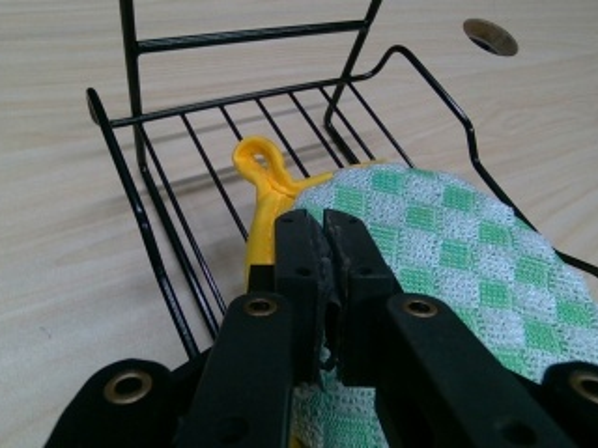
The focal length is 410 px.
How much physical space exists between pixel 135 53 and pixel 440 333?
5.13 inches

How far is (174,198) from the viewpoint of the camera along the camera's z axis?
0.17 metres

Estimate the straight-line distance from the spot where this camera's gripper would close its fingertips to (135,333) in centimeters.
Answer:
8.2

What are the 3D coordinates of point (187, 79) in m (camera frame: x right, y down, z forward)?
(-0.063, -0.082, 0.224)

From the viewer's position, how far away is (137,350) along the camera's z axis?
0.475 feet

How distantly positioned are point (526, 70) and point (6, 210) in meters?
0.36

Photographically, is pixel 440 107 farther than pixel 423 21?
No

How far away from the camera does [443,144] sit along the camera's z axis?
0.819 ft

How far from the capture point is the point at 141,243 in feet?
0.55

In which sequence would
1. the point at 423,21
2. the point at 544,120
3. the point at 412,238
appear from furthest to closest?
the point at 423,21, the point at 544,120, the point at 412,238

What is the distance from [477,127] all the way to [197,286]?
208mm

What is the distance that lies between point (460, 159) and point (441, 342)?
0.20m

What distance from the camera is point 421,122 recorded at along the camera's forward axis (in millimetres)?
255

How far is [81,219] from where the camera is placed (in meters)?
0.17

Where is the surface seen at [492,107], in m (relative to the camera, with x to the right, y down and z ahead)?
(0.132, -0.080, 0.283)

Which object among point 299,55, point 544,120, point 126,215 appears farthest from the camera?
point 544,120

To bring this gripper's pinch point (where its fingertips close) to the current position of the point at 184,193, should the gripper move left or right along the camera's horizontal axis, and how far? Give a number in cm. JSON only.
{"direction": "left", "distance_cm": 5.8}

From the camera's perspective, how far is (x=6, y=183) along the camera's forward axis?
0.16m

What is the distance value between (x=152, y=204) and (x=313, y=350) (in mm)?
124

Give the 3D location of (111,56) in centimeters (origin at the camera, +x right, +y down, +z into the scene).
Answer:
(-10.4, -9.3, 21.8)

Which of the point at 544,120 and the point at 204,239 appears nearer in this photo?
the point at 204,239

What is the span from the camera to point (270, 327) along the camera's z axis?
65mm

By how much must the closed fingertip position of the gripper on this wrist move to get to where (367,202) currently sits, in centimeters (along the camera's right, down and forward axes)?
(1.8, -1.4, 2.4)

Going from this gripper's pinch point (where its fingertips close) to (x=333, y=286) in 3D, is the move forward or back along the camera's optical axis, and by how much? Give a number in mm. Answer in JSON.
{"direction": "back", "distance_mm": 25}

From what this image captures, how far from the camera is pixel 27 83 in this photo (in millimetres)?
194

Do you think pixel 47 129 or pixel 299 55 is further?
pixel 299 55

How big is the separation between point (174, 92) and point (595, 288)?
0.25 meters
